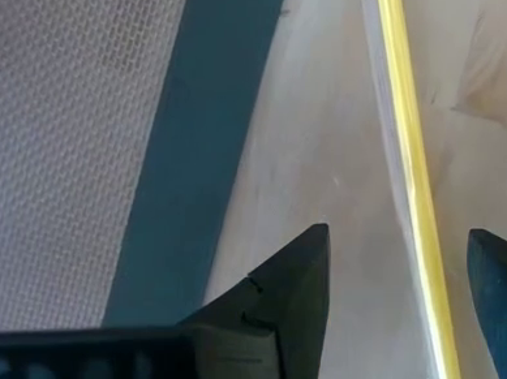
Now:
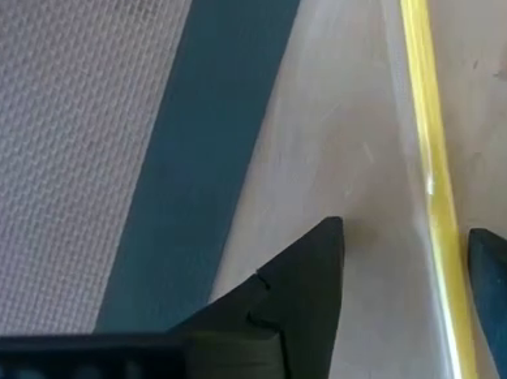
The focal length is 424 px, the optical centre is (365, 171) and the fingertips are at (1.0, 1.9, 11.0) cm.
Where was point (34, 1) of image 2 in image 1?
[29, 60]
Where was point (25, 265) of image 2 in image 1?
[28, 277]
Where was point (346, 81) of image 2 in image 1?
[316, 117]
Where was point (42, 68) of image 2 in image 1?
[38, 120]
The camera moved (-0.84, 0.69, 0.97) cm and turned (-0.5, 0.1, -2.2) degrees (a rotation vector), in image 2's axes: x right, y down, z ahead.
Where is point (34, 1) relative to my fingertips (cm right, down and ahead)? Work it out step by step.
Match in image 1: (29, 60)
Lens distortion: small
Without the rotation = (29, 60) rotated by (0.5, -0.1, 2.2) degrees = (32, 43)
Shift in y = 43 − 1 = 42 px
Pixels from centre = 43 − 171 = -128 px
Depth = (focal length × move down − pixels from centre × move ahead) ÷ shift = (424 × 0.69 − (-128) × 0.97) ÷ 42 = (292.56 − (-124.16)) ÷ 42 = 416.72 ÷ 42 = 9.9 cm
Right of the camera = (x − centre x) × depth ÷ focal length = (34 − 365) × 9.9 ÷ 424 = -7.7 cm
Down from the camera = (y − centre y) × depth ÷ focal length = (1 − 171) × 9.9 ÷ 424 = -4.0 cm
Offset = (right, down, depth) − fingertips = (-7.7, -4.0, 9.9) − (1.0, 1.9, 11.0) = (-8.7, -5.9, -1.1) cm
Between the fingers? no
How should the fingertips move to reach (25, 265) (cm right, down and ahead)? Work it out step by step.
Match in image 1: (28, 277)
Lens distortion: small
Without the rotation = (28, 277) rotated by (0.5, -0.1, 2.2) degrees = (24, 260)
Shift in y = 260 − 265 = -5 px, too small to triangulate
Depth by eye ≈ 10.3 cm
Right of the camera = (x − centre x) × depth ÷ focal length = (25 − 365) × 10.3 ÷ 424 = -8.3 cm
Down from the camera = (y − centre y) × depth ÷ focal length = (265 − 171) × 10.3 ÷ 424 = 2.3 cm
Offset = (right, down, depth) − fingertips = (-8.3, 2.3, 10.3) − (1.0, 1.9, 11.0) = (-9.3, 0.4, -0.7) cm
Between the fingers? no
